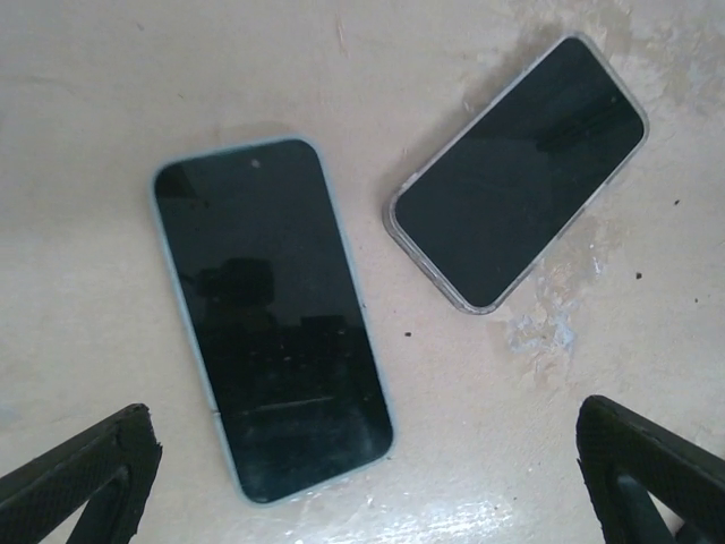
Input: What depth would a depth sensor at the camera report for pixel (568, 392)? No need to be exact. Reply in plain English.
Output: Close to 9 inches.
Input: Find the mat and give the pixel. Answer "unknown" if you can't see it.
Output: unknown
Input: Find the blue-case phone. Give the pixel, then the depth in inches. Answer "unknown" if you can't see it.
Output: (272, 323), 7 inches
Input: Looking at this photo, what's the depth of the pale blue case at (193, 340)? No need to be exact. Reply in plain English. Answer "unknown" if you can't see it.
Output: It's roughly 7 inches from the lens.
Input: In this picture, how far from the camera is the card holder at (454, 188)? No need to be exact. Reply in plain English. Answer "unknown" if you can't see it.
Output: unknown
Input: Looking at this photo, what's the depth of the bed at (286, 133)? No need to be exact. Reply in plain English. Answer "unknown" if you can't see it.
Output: unknown
